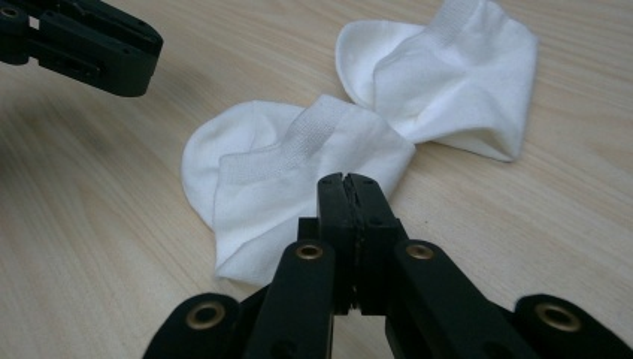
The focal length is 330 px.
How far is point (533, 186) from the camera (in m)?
0.144
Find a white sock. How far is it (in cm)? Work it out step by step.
Position in the image: (442, 77)
Opposite edges: (336, 50), (531, 87)
Size in pixels = √((531 - 336)² + (87 - 50)²) = 198 px
Actual size ≈ 9.9 cm
Depth = focal length × actual size / size in pixels = 330 × 9.9 / 198 = 16.5 cm
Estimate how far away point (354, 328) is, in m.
0.121
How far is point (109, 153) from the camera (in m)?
0.183
